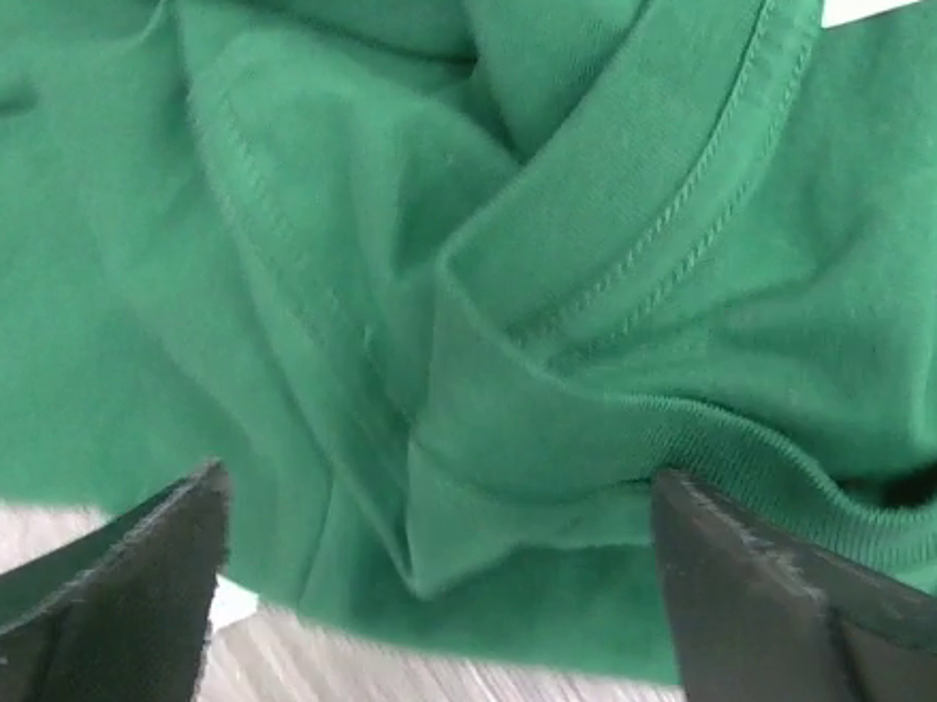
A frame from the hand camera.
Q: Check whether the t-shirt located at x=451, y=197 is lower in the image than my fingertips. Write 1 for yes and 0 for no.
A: 0.
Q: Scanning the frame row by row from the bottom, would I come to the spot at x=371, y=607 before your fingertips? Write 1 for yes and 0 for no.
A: 1.
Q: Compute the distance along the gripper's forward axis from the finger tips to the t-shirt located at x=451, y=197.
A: About 3.3 cm, forward only.
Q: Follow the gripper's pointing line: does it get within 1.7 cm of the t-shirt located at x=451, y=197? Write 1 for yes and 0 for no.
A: 0
